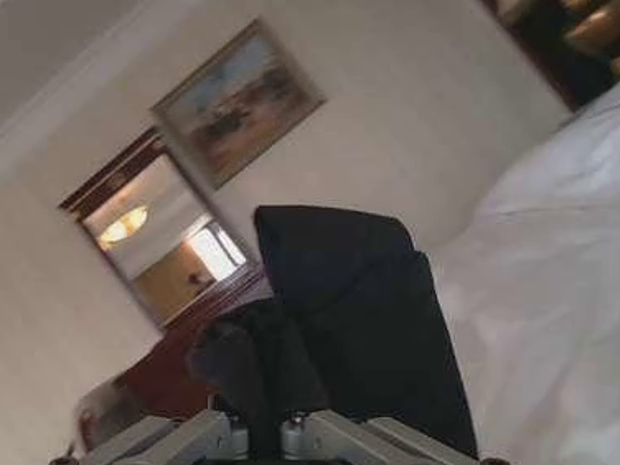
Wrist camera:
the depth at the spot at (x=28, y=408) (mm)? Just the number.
3674
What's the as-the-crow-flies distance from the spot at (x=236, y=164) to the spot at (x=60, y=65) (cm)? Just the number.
114.1
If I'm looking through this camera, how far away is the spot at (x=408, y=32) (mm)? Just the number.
3627
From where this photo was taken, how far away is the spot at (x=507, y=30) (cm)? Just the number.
352.9
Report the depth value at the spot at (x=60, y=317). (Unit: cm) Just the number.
367.4
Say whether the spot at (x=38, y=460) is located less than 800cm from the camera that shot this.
Yes
